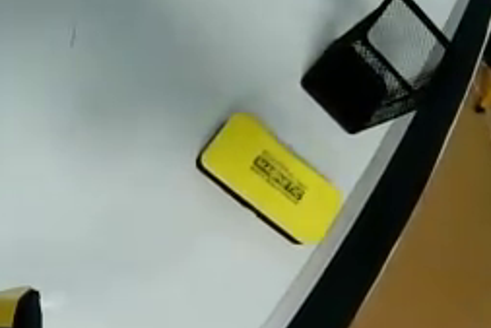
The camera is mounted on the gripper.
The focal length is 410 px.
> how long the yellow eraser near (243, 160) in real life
11.0 cm.
